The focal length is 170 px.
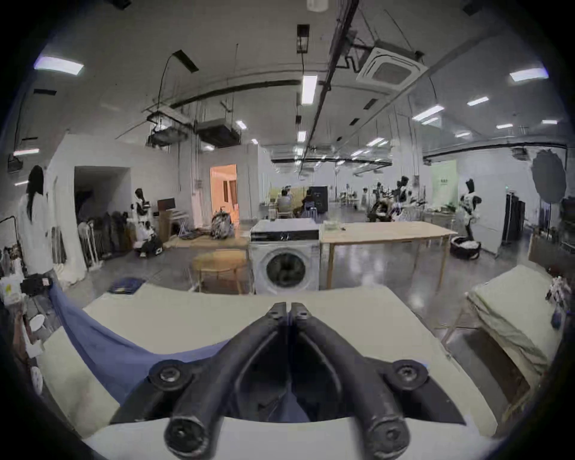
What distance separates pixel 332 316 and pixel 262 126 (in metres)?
9.213

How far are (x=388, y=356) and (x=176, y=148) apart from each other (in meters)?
7.422

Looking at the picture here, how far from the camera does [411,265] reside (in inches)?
92.32

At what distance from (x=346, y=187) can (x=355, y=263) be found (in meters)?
5.598

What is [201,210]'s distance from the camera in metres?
6.078

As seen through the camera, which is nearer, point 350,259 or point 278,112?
point 350,259

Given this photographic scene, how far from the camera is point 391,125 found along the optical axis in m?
5.000

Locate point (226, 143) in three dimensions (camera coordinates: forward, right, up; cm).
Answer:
(558.6, -228.5, 323.4)

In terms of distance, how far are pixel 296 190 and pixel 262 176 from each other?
162.7 centimetres

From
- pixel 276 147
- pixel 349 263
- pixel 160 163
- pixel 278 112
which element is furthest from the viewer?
pixel 276 147

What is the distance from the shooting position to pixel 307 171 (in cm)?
762.9

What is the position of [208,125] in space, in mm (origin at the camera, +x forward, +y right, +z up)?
(4241, -2436, 3226)

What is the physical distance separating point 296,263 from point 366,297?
2.378 feet

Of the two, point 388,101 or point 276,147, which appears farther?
point 276,147

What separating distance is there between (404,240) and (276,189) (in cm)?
696.0

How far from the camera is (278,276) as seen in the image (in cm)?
151.3

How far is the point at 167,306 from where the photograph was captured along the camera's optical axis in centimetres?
77.9

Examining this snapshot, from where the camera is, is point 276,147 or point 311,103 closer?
point 311,103

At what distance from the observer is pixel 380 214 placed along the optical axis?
5.809 metres

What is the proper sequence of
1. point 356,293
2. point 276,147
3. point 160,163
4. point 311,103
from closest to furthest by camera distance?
point 356,293 < point 311,103 < point 160,163 < point 276,147

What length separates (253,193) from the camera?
621.5 cm

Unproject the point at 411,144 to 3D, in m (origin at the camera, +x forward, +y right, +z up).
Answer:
(4.758, 4.637, 3.212)

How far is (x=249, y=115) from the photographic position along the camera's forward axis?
6840mm
